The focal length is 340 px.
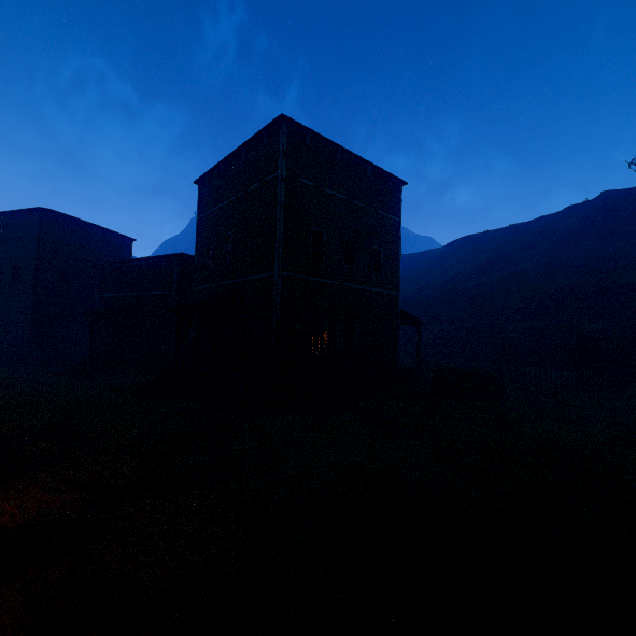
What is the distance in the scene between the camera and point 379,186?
690 inches

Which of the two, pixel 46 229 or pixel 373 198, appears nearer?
pixel 373 198

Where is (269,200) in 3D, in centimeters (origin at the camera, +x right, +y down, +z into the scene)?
(-197, -477, 1391)

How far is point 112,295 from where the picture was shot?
23.0 metres

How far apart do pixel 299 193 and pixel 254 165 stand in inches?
108

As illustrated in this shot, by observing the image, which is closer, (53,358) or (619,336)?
(619,336)

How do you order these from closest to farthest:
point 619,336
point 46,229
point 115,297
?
point 619,336 < point 115,297 < point 46,229

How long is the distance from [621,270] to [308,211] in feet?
91.6

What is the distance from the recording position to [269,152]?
14.1m

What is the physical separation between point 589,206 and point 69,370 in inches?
2239

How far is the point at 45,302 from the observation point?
2462cm

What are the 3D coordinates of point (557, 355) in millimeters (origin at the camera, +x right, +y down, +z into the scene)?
(14417, 2252, 20918)

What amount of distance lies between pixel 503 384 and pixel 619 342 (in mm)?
6884

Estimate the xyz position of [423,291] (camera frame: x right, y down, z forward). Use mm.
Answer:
(14503, -3721, 47511)

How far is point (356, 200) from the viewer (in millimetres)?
16355

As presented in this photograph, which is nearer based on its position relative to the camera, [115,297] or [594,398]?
[594,398]

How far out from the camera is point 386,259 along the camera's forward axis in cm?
1788

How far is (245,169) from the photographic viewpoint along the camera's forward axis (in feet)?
50.9

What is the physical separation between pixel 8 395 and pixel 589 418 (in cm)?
2135

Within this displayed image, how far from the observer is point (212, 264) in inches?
684

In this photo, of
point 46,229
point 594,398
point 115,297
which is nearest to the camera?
point 594,398

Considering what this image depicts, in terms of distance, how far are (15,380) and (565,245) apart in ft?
166

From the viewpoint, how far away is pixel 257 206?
574 inches
